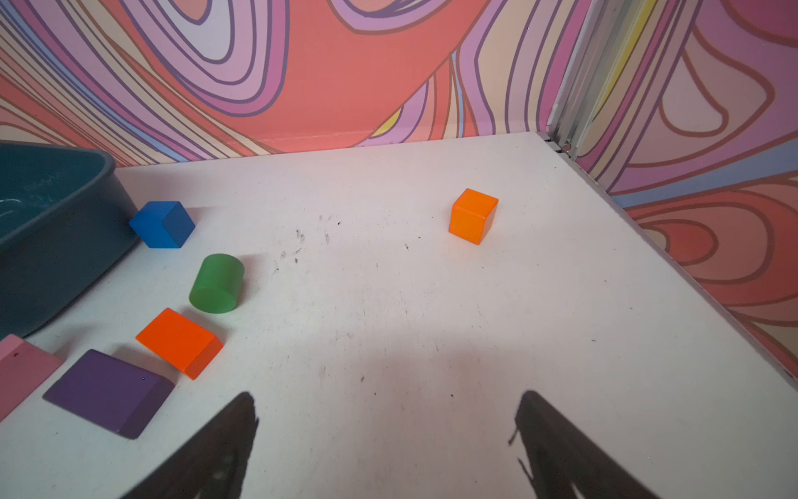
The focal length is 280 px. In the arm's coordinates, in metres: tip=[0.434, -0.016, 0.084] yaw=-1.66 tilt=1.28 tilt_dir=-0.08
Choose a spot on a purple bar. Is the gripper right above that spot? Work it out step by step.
Purple bar: at (106, 390)
Going straight down, the gripper lands at: (389, 464)
Error right in the image ≈ -0.168 m
Error up in the image ≈ 0.031 m
Image right, in the arm's axes = (cos(yaw), sin(yaw)) = (cos(-1.66), sin(-1.66)) = (-0.089, -0.996)
Image up, in the arm's axes = (-sin(yaw), cos(yaw)) = (0.996, -0.089)
Move = error right × image right + error up × image up = -0.168 × (-0.089, -0.996) + 0.031 × (0.996, -0.089) = (0.046, 0.165) m
New position = tip + move = (0.434, -0.016) + (0.046, 0.165) = (0.480, 0.149) m
Length of the move = √(0.046² + 0.165²) = 0.171 m
Lined up (within 0.02 m)? 0.171 ≥ 0.02, so no
